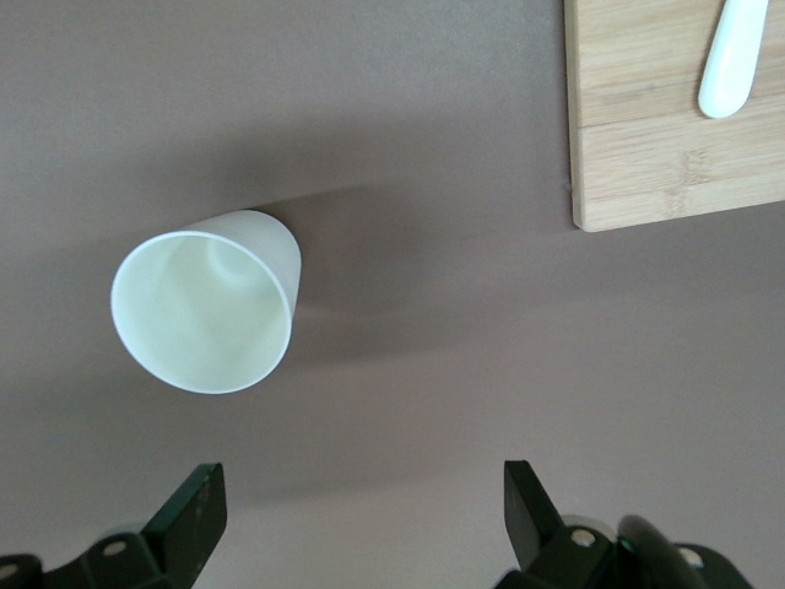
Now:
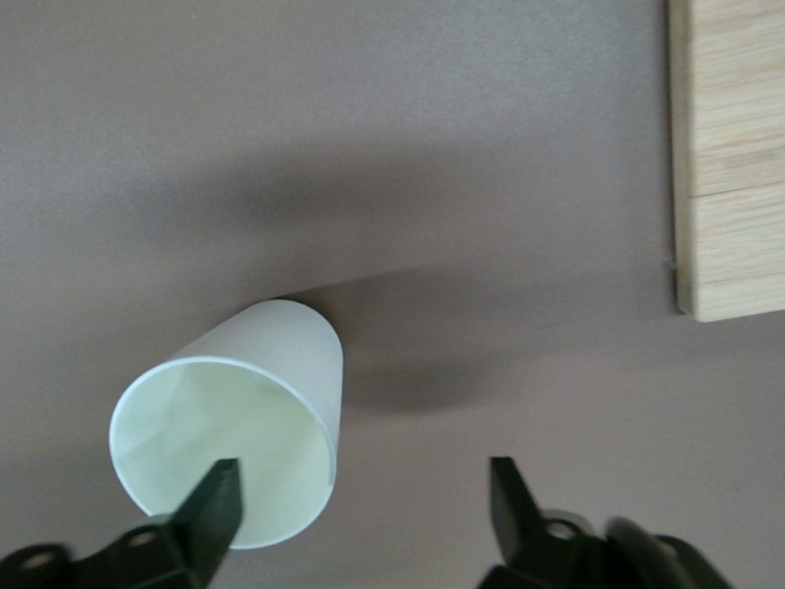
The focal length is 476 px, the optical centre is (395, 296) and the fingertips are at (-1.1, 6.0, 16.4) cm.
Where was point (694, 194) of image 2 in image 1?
[580, 125]
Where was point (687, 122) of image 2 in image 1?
[575, 66]
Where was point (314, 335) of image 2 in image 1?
[279, 235]
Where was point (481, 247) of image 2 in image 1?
[416, 171]
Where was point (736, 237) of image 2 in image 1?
[612, 162]
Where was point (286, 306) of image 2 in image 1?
[256, 214]
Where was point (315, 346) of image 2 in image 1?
[279, 242]
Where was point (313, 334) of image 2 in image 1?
[278, 234]
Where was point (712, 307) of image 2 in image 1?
[595, 219]
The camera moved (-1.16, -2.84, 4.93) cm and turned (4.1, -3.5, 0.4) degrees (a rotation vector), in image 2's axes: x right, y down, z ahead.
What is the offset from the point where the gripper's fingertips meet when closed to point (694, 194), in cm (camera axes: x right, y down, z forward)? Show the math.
Same point in image 1: (580, 125)
Lens distortion: small
With the camera's turn undone = (580, 125) rotated by (-4.1, 3.5, -0.4) degrees = (608, 157)
Disparity in x = 608 - 694 = -86 px
Pixels from centre = 608 - 395 = 213 px
Depth = (focal length * move right - pixels from centre * move ahead) / disparity = (476 * (-1.16) - 213 * 4.93) / (-86) = (-552.16 - 1050.09) / (-86) = -1602.25 / (-86) = 18.6 cm
Right of the camera = (x - centre x) * depth / focal length = (694 - 395) * 18.6 / 476 = 11.7 cm
Down from the camera = (y - centre y) * depth / focal length = (194 - 296) * 18.6 / 476 = -4.0 cm
From the fingertips = (right, down, depth) - fingertips = (11.7, -4.0, 18.6) - (-1.1, 6.0, 16.4) = (12.8, -10.0, 2.2) cm
Between the fingers? no
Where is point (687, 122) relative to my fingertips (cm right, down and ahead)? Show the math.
Same point in image 1: (575, 66)
Lens distortion: small
With the camera's turn undone = (575, 66) rotated by (-4.1, 3.5, -0.4) degrees = (601, 100)
Disparity in x = 601 - 687 = -86 px
Pixels from centre = 601 - 395 = 206 px
Depth = (focal length * move right - pixels from centre * move ahead) / disparity = (476 * (-1.16) - 206 * 4.93) / (-86) = (-552.16 - 1015.58) / (-86) = -1567.74 / (-86) = 18.2 cm
Right of the camera ~ 11.3 cm
Down from the camera ~ -6.8 cm
From the fingertips = (right, down, depth) - fingertips = (11.3, -6.8, 18.2) - (-1.1, 6.0, 16.4) = (12.4, -12.8, 1.8) cm
Between the fingers? no
